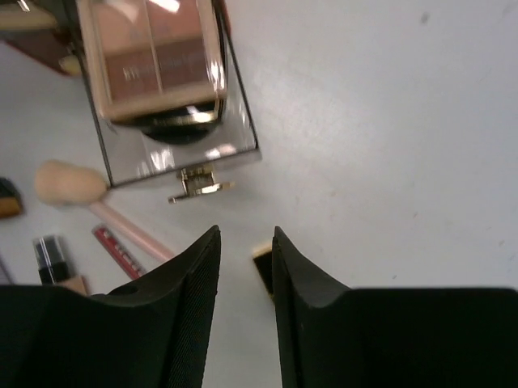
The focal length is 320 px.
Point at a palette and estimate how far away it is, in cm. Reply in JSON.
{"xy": [154, 50], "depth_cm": 16.1}
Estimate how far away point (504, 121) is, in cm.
28.4
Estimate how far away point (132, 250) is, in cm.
29.7
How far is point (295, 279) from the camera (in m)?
0.085
